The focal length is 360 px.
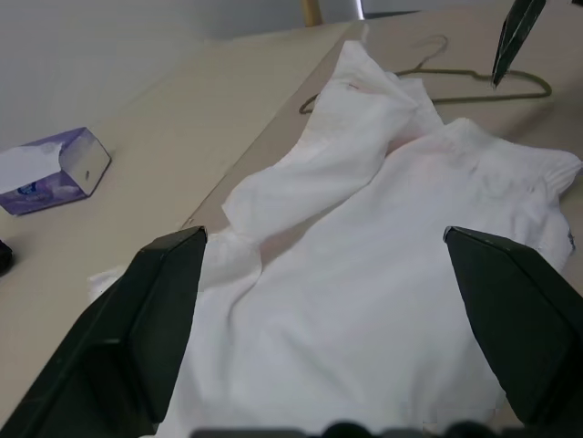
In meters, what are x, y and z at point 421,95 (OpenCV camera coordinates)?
(0.120, -0.113, 0.322)

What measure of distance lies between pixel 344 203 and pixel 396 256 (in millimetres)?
67

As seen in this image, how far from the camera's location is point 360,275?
0.811 feet

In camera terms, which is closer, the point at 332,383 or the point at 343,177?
the point at 332,383

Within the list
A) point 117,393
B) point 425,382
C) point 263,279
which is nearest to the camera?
point 117,393

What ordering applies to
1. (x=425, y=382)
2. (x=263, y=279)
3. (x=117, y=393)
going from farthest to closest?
(x=263, y=279)
(x=425, y=382)
(x=117, y=393)

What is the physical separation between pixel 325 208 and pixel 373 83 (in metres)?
0.119

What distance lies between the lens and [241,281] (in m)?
0.265

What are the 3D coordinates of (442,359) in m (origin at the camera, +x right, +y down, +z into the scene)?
(0.085, 0.078, 0.196)

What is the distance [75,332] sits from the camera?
61 mm

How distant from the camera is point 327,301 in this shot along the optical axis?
23.8 cm

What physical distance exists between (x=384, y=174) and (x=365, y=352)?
157 millimetres

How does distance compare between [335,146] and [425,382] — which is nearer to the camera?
[425,382]

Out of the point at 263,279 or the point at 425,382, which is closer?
the point at 425,382

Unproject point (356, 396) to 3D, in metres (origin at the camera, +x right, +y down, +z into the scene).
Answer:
(0.036, 0.094, 0.189)

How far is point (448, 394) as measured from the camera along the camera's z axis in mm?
182

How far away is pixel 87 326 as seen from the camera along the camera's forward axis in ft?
0.199

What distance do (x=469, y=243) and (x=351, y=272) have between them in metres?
0.163

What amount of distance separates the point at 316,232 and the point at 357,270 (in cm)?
4.9

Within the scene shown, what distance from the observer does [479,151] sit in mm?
296

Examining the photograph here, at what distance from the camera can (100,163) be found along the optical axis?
487 mm

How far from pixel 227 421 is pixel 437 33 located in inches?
22.71

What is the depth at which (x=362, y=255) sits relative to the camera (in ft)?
0.848
